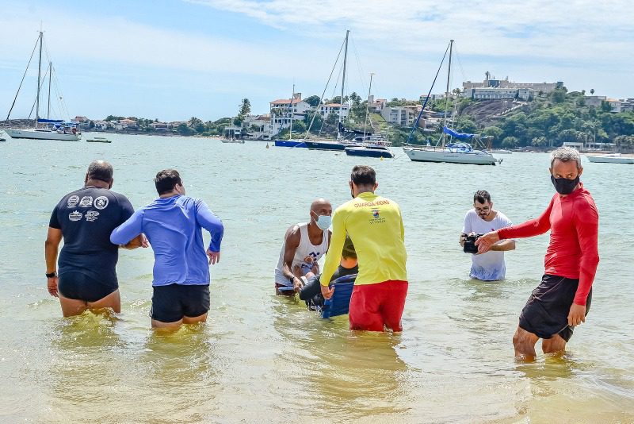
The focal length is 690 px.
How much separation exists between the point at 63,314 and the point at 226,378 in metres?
2.21

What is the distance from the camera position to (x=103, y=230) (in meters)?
6.34

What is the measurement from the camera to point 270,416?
478 centimetres

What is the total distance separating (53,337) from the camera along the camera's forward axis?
266 inches

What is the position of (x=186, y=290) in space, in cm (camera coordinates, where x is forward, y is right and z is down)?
(620, -118, 70)

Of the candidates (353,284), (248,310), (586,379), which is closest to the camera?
(586,379)

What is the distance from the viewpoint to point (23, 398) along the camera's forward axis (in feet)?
16.3

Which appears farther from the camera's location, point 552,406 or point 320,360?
point 320,360

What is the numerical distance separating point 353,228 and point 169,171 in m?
1.77

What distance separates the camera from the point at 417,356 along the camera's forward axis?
654cm

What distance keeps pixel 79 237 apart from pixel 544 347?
13.9 ft

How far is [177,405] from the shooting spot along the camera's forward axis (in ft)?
16.0

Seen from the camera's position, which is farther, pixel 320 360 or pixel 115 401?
pixel 320 360

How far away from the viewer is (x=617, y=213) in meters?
27.1

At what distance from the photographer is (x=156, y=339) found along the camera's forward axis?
6453 mm

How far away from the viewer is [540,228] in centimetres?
564

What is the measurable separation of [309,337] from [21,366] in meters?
2.76

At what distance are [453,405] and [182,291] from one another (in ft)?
8.53

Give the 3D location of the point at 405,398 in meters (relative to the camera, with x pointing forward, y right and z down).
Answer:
(5.16, 0.66, 1.40)

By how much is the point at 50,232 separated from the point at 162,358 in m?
1.68

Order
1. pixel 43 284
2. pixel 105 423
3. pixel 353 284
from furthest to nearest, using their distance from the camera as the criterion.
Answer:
1. pixel 43 284
2. pixel 353 284
3. pixel 105 423

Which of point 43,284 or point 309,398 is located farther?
point 43,284

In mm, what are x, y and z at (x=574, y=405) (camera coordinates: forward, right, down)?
(4941, 1850, 1388)
